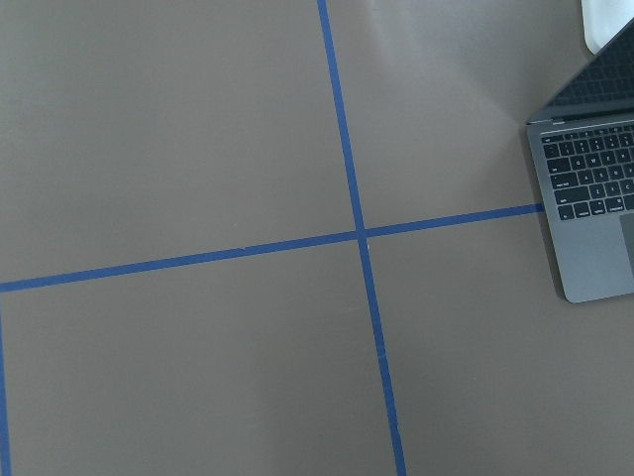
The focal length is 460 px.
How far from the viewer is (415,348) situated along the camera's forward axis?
19.99 inches

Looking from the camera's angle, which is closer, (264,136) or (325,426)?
(325,426)

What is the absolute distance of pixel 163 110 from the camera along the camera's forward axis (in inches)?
20.83

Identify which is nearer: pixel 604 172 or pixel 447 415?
pixel 447 415

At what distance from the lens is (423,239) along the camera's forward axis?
524 mm

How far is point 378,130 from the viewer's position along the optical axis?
539mm

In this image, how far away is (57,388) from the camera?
0.48m

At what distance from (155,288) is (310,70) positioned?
307mm

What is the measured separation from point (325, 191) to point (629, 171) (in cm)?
36.2

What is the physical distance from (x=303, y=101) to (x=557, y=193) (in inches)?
12.35

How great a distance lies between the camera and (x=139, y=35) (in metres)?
0.54

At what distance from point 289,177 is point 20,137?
307 mm

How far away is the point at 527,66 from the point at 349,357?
40.8 centimetres

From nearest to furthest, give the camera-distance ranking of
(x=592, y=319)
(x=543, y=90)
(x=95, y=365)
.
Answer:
(x=95, y=365) → (x=592, y=319) → (x=543, y=90)

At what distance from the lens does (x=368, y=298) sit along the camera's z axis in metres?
0.51

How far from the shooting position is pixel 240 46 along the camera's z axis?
544 millimetres

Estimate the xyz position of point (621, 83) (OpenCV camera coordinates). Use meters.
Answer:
(0.316, -0.162, 0.475)

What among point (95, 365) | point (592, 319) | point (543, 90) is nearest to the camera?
point (95, 365)

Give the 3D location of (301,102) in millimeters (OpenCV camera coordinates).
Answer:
(-18, -161, 538)

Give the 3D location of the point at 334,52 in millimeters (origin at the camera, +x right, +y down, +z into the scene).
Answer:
(21, -224, 549)

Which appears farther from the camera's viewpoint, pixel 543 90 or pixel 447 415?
pixel 543 90

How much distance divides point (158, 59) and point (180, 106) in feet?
0.21

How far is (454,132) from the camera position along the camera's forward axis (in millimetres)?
543
